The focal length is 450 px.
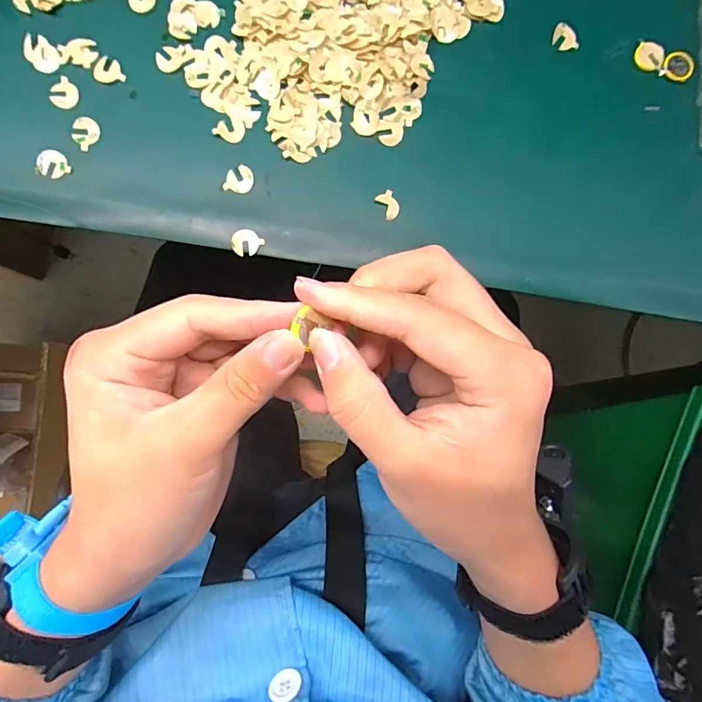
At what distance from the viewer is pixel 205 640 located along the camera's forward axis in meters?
0.291

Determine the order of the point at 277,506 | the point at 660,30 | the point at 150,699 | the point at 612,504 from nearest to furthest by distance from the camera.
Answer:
the point at 150,699
the point at 660,30
the point at 277,506
the point at 612,504

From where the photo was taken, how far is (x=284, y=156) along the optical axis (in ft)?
0.983

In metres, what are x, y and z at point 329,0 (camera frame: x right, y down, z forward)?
(-0.014, -0.235, 0.304)

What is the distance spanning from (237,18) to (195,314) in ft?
0.804

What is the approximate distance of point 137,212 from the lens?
0.298 metres

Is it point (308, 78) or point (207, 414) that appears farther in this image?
point (308, 78)

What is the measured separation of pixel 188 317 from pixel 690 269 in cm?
33.1

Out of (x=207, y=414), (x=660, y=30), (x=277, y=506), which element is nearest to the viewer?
(x=207, y=414)

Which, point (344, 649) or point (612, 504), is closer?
point (344, 649)

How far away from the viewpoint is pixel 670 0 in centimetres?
30.9

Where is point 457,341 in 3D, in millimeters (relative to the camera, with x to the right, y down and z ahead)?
(39, -3, 167)

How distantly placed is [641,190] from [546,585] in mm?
265

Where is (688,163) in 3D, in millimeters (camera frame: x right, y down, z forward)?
(234, -130, 314)

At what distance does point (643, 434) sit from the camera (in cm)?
56.5

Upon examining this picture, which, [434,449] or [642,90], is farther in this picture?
[642,90]

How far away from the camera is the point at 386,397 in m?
0.174

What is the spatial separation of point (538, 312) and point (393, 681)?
3.022 ft

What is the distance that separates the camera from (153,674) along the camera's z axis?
0.923 ft

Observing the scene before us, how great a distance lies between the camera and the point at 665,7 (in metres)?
0.309

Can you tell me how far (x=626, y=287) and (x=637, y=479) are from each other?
1.244 ft

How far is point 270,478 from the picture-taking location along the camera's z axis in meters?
0.447

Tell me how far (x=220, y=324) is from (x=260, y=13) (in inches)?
9.75
